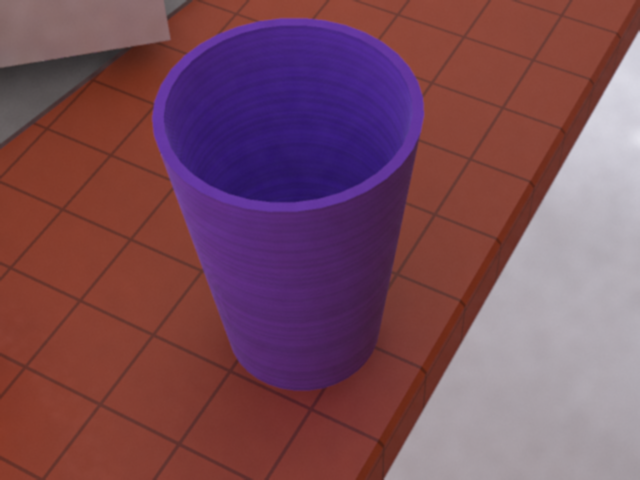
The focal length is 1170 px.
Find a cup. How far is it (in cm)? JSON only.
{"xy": [293, 146], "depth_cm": 36.4}
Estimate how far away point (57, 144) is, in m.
0.447
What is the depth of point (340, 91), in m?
0.345
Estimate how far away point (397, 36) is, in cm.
47.9
